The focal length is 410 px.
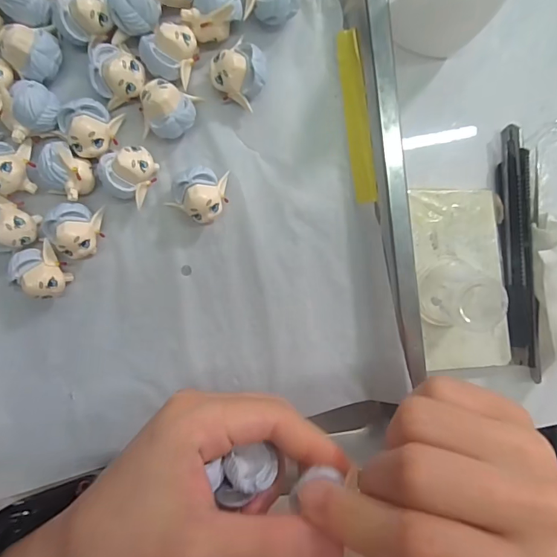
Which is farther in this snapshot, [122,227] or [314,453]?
[122,227]

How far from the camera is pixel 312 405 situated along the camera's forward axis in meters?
0.242

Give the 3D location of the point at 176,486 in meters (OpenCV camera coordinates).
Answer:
(-0.037, 0.076, 0.152)

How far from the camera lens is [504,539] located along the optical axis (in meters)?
0.122

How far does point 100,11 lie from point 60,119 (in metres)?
0.055

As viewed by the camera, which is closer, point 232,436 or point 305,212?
point 232,436

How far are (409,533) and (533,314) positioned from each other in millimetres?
165

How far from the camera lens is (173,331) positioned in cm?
23.3

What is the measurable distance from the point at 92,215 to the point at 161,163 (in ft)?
0.151

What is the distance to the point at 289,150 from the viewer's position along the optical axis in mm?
224

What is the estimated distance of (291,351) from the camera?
238 millimetres

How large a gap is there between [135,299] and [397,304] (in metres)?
0.145

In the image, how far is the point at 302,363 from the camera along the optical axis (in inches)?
9.45

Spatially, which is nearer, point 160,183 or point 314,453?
point 314,453

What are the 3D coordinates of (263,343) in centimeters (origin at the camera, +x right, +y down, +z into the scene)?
(-0.9, 3.7, 23.6)

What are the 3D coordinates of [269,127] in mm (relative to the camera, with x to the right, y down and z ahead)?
(-5, -82, 221)

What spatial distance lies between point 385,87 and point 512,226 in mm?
106

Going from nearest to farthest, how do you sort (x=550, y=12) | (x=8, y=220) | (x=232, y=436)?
(x=232, y=436) → (x=8, y=220) → (x=550, y=12)

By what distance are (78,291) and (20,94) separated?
0.103 meters

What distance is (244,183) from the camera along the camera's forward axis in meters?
0.223

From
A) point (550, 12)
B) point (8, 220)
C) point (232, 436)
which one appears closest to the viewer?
point (232, 436)

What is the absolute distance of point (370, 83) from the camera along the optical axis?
20.6 cm

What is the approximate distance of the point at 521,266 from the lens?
9.15 inches
